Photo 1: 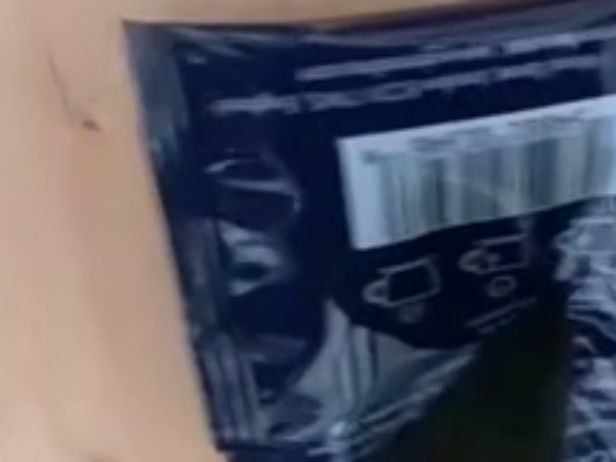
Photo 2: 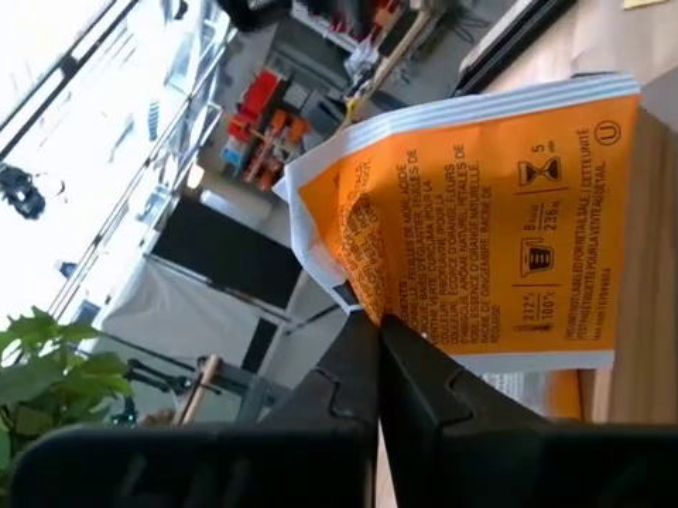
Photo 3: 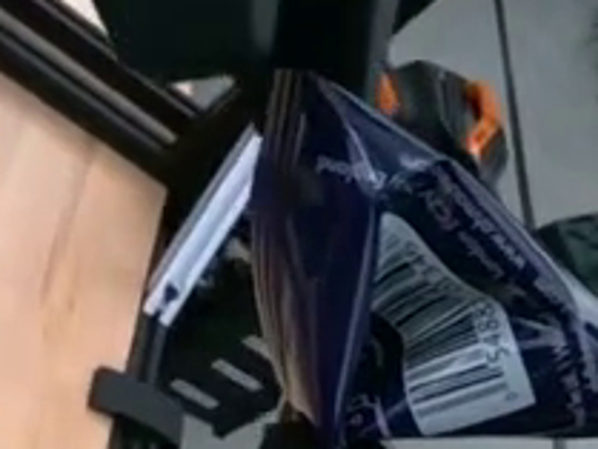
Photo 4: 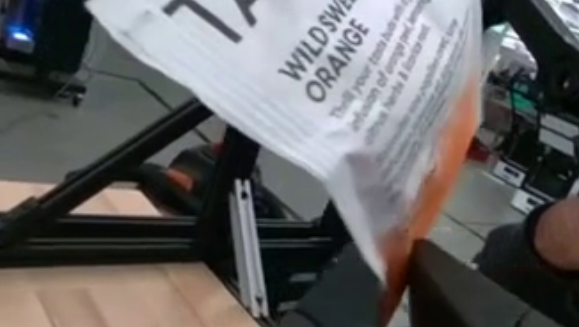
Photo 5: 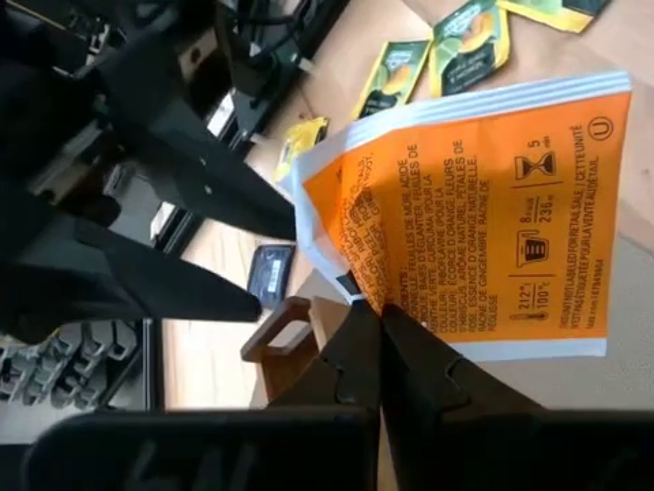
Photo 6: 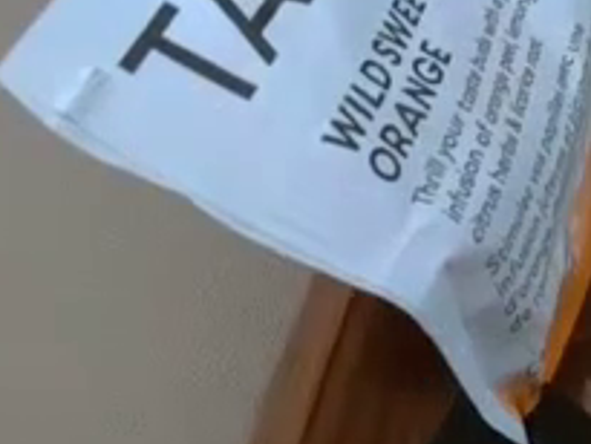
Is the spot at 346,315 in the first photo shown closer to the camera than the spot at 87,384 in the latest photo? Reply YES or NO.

YES

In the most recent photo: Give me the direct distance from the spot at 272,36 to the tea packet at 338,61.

approx. 0.6 cm

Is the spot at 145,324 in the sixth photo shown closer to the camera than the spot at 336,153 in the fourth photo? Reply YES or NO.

NO

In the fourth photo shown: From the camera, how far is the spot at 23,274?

approx. 54.5 cm

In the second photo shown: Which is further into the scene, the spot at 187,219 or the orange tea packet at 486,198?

the spot at 187,219

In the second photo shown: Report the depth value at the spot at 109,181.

approx. 458.5 cm

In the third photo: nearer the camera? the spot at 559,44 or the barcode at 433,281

the barcode at 433,281

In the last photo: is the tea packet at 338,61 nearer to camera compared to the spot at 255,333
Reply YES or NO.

YES

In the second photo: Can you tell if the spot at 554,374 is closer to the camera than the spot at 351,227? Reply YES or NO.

NO

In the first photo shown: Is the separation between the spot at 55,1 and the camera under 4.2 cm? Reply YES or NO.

NO

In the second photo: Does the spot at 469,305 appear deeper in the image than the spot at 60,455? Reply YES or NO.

YES

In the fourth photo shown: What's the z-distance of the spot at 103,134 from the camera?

approx. 347.3 cm

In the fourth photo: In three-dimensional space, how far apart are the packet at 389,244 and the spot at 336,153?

approx. 2.0 cm

